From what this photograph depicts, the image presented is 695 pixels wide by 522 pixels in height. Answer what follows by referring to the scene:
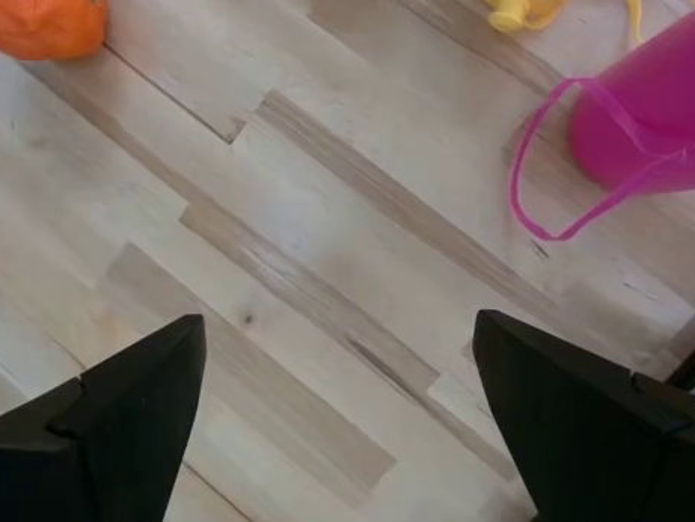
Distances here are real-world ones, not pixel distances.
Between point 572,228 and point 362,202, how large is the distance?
0.111m

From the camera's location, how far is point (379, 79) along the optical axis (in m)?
0.285

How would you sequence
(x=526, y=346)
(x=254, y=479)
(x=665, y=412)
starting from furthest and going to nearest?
(x=254, y=479) > (x=526, y=346) > (x=665, y=412)

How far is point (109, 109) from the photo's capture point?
0.298 meters

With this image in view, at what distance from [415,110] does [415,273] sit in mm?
93

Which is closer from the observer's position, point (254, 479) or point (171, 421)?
point (171, 421)

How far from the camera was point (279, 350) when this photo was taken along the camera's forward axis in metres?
0.302

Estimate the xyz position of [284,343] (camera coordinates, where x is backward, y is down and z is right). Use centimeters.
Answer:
(-30.2, 5.0, -3.9)

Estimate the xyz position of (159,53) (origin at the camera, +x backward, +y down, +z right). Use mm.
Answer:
(-293, -128, -116)

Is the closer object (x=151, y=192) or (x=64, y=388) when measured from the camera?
(x=64, y=388)

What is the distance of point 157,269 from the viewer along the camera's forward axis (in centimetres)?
30.4

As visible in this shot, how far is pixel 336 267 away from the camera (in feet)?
0.969

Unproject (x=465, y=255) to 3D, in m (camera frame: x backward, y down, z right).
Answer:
(-0.289, -0.003, 0.067)

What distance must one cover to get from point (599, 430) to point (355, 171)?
23.3 centimetres

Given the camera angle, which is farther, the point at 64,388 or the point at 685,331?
the point at 685,331

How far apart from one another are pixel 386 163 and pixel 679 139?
0.143 m

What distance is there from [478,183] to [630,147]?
0.087 metres

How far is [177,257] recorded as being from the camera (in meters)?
0.303

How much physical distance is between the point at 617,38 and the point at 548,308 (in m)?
0.150

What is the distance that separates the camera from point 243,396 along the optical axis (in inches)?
12.06

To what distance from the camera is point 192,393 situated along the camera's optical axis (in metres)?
0.095

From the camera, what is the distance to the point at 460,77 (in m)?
0.281

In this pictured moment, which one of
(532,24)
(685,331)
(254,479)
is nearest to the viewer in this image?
(532,24)
